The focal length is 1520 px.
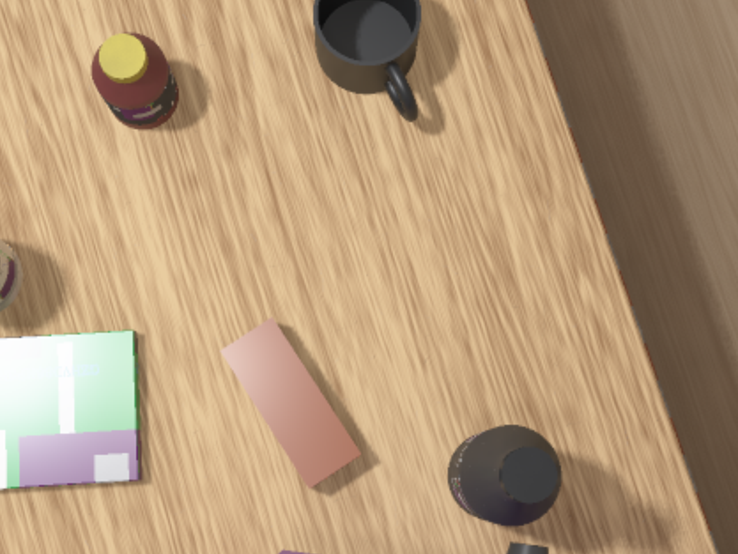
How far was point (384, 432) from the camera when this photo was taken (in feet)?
3.445

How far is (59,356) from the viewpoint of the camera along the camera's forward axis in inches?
40.74

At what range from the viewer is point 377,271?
41.92 inches

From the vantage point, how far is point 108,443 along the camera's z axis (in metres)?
1.027

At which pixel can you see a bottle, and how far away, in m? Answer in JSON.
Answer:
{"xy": [135, 80], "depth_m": 0.988}

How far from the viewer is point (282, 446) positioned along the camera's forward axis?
1.012 metres

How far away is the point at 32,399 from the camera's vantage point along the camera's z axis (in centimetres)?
103.1

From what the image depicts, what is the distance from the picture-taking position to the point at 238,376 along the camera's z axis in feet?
3.339
